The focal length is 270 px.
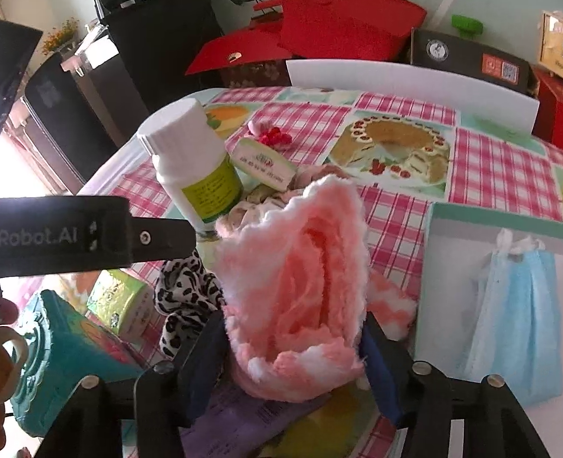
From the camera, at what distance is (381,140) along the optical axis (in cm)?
24.4

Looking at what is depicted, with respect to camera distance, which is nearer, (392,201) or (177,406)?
(177,406)

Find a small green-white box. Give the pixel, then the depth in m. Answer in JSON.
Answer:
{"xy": [264, 162], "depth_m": 0.184}

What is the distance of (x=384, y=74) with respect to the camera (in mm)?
323

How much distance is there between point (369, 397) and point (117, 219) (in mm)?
139

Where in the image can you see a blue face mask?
(515, 321)

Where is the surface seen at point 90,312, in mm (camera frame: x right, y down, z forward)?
(-183, 76, 198)

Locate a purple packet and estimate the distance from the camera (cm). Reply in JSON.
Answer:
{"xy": [238, 426], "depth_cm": 10.8}

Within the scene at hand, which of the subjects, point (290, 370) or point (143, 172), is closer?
point (290, 370)

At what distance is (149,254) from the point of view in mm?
100

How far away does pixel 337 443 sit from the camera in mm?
103

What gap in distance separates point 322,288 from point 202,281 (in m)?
0.06

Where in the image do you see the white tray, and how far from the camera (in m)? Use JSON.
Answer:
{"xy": [437, 287], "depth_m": 0.139}

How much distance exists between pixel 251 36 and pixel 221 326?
611mm

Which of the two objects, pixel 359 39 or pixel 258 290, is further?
pixel 359 39

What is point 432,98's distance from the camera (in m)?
0.30

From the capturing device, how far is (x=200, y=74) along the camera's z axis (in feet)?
2.03

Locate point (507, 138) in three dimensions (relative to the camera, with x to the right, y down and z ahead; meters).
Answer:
(0.251, -0.107, 0.206)

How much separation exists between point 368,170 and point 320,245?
13.3 cm

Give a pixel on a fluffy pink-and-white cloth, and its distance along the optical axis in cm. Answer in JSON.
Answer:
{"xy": [299, 287], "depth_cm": 11.4}

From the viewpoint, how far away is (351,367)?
0.267 ft

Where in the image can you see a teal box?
(64, 356)

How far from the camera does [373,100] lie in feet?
0.96
